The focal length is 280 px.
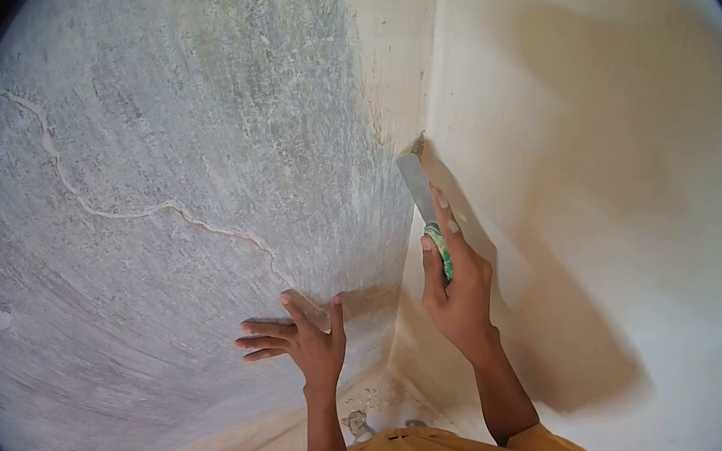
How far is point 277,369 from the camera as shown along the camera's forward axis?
0.443 meters

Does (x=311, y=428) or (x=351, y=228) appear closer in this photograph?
(x=351, y=228)

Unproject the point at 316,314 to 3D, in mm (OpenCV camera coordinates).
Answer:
(-68, 134, 396)

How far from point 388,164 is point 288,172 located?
111mm

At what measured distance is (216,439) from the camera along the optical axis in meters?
0.527

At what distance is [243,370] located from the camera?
0.362 meters

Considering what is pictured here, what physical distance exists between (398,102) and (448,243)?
0.446 ft

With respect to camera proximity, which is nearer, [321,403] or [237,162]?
[237,162]

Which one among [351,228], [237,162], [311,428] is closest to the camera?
[237,162]

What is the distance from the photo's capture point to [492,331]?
0.276 m

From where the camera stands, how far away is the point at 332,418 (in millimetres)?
350

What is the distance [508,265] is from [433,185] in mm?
132

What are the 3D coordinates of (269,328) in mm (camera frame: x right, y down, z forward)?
(-115, 127, 313)

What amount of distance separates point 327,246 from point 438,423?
1.462 metres

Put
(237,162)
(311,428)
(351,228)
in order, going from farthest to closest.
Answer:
(311,428) > (351,228) > (237,162)

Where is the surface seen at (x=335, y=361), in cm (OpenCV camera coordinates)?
(-3.9, 19.6, 36.2)

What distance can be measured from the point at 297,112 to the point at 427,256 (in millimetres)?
183

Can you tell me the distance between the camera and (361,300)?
0.478 meters

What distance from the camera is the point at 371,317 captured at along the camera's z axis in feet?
1.920

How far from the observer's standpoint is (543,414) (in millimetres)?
314

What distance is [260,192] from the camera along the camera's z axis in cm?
20.0

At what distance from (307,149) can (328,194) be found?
0.058m

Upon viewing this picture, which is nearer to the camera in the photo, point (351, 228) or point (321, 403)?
point (351, 228)
